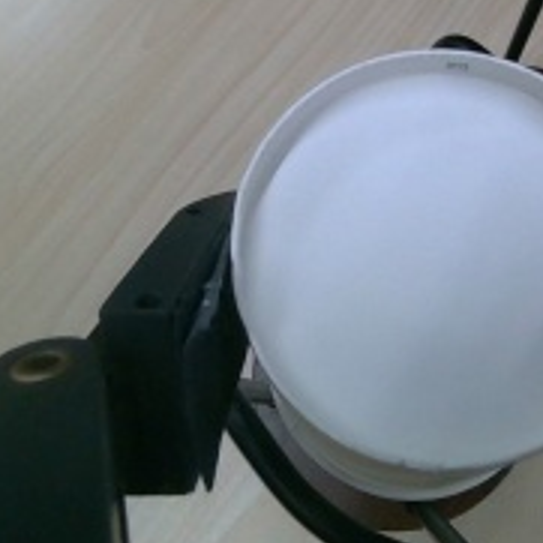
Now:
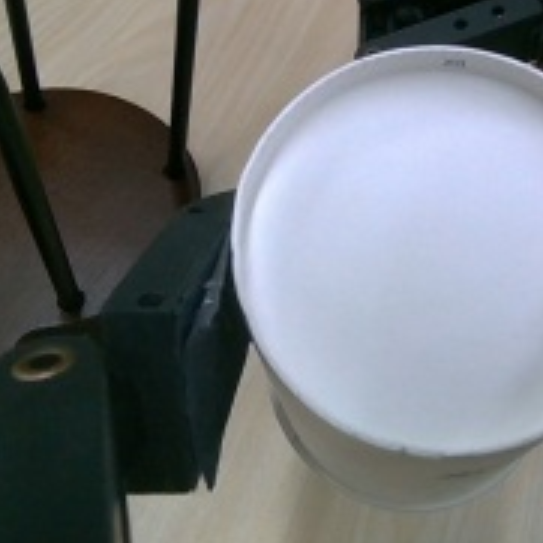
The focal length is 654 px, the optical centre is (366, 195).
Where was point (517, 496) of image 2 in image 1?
out of view
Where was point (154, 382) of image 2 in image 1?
on the gripper
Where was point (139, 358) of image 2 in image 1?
on the gripper
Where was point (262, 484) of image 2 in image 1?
out of view
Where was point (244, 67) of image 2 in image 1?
out of view
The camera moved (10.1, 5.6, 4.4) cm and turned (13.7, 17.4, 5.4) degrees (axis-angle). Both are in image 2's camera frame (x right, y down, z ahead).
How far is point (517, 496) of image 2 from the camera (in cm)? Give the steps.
Same point in image 1: out of view, so can't triangulate
Depth by eye ≈ 22.1 cm
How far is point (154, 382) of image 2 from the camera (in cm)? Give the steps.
Same point in image 1: it moves with the camera, so can't triangulate
Depth by eye ≈ 7.0 cm
